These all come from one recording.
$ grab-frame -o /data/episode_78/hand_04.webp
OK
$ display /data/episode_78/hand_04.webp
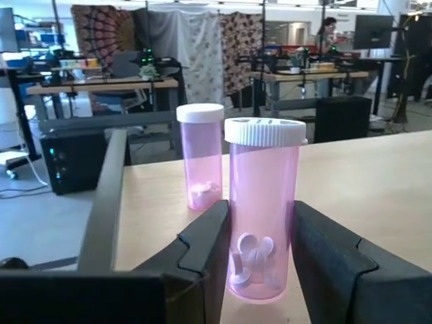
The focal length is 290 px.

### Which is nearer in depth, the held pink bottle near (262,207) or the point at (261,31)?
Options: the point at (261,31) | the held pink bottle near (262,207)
the held pink bottle near (262,207)

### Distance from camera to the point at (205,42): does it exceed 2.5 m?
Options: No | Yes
Yes

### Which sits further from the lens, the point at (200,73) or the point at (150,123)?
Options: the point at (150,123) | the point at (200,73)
the point at (200,73)

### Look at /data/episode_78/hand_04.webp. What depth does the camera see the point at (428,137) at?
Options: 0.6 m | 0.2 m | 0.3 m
0.3 m

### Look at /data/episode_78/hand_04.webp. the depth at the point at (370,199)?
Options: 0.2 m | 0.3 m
0.2 m

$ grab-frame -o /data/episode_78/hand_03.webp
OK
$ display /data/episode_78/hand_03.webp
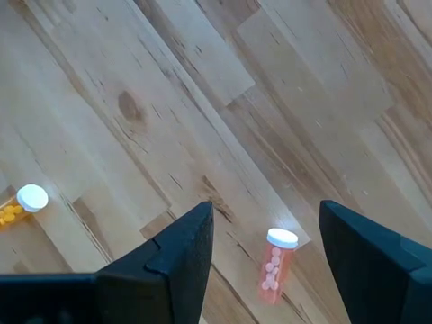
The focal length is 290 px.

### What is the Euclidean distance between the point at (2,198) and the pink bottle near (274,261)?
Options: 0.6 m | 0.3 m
0.3 m

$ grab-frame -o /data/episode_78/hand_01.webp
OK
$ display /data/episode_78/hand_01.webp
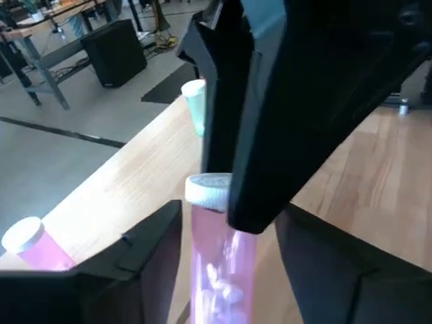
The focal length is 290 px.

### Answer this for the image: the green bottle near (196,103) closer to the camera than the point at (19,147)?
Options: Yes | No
Yes

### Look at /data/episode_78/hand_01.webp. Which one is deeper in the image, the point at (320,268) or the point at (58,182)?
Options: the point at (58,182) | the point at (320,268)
the point at (58,182)

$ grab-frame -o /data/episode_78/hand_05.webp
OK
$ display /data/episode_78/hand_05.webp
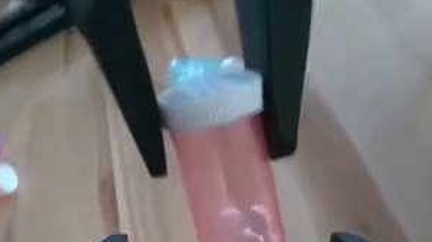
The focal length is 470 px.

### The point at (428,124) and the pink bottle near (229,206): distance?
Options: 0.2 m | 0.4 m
0.2 m

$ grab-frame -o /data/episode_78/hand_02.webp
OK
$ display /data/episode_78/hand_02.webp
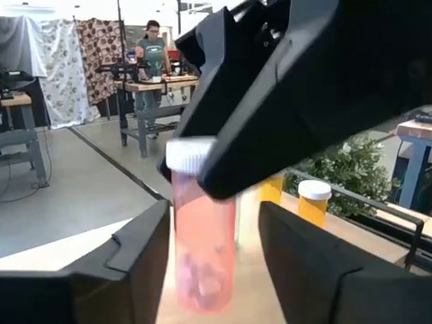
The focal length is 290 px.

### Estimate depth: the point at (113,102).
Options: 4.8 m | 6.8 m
4.8 m

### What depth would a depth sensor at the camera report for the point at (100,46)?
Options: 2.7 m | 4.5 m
4.5 m

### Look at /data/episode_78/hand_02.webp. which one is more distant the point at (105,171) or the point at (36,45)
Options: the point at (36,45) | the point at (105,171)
the point at (36,45)

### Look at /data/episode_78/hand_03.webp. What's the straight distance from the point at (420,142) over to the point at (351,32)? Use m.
0.1 m.

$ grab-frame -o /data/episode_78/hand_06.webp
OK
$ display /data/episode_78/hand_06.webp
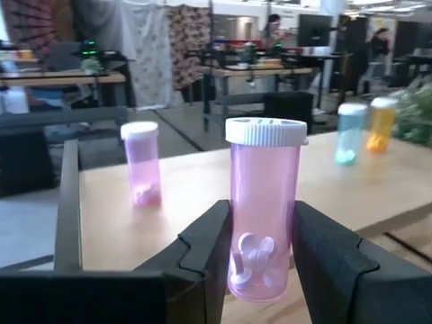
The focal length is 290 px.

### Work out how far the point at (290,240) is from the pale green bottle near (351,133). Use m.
0.2 m.

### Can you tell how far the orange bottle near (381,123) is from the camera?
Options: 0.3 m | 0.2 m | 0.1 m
0.3 m

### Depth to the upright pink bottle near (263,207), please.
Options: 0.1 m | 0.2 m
0.1 m

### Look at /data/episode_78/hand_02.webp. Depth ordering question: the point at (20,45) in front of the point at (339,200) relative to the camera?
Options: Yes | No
No

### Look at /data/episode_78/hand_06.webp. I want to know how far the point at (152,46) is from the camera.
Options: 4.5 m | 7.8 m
4.5 m

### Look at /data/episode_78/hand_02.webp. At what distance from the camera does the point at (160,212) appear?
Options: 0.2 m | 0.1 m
0.1 m

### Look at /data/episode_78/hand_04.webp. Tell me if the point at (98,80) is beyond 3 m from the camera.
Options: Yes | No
No

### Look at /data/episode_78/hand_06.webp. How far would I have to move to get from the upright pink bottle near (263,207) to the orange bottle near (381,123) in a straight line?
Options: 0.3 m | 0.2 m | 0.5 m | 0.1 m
0.3 m

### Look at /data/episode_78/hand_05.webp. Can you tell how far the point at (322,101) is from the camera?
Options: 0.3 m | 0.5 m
0.3 m

